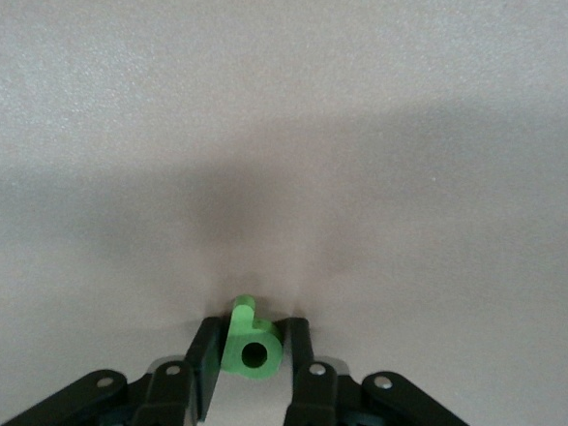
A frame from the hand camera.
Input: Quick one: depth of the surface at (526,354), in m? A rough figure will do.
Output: about 0.16 meters
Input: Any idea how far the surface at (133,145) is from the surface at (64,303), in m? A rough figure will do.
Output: about 0.07 meters
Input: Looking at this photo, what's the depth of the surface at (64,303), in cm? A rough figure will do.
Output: about 15 centimeters
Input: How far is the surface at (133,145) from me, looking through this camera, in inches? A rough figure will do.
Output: about 5 inches
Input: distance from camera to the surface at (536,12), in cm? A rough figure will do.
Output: about 13 centimeters
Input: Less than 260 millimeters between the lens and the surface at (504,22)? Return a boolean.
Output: true
